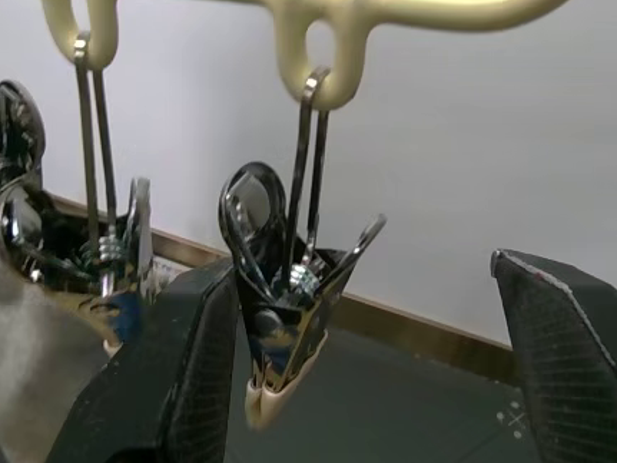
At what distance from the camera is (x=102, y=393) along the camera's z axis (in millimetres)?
68

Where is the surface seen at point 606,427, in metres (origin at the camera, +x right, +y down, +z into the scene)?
(0.036, 0.024, 0.067)

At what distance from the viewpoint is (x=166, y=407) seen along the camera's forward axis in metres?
0.064

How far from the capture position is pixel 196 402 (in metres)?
0.073

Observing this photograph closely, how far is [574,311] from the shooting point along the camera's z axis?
0.249 feet

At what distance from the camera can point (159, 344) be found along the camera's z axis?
0.073 metres

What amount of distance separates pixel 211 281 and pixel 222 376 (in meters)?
0.015

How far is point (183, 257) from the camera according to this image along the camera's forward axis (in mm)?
1116

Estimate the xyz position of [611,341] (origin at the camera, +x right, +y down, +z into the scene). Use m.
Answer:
(0.038, 0.014, 0.070)

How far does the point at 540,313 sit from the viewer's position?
0.087 metres

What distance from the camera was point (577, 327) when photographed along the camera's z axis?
0.244ft

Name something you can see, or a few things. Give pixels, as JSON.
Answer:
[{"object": "empty end clip", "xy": [287, 301]}]
